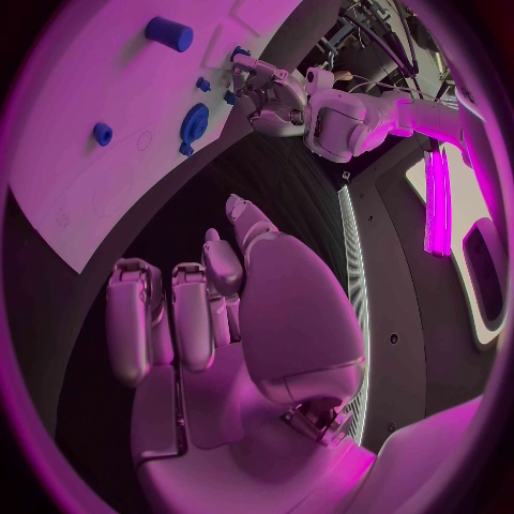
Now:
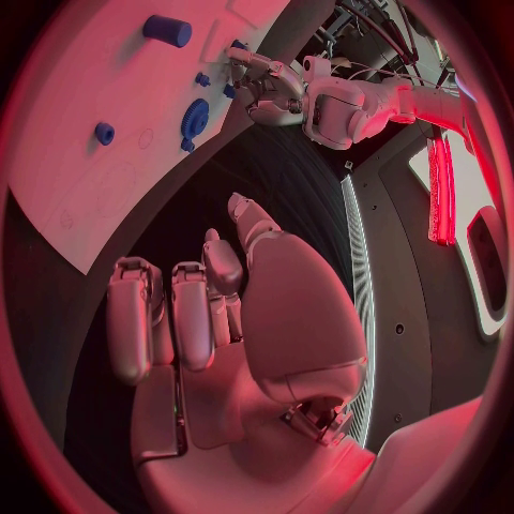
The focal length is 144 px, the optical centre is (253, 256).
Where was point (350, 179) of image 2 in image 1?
[347, 189]
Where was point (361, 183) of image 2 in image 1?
[358, 194]
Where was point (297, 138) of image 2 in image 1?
[296, 147]
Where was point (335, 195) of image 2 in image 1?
[332, 205]
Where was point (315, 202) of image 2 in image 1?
[312, 211]
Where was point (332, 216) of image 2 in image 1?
[328, 226]
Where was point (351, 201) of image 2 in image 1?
[348, 212]
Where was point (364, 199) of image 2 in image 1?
[361, 210]
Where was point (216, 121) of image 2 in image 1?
[216, 127]
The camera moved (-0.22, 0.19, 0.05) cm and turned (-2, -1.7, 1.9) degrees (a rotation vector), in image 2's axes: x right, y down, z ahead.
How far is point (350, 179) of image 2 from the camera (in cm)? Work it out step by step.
Match in image 1: (347, 189)
Lens distortion: too large to triangulate
Depth by eye: about 241.1 cm
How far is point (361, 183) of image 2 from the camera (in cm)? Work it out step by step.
Match in image 1: (358, 194)
Lens distortion: too large to triangulate
Depth by eye: about 210.3 cm
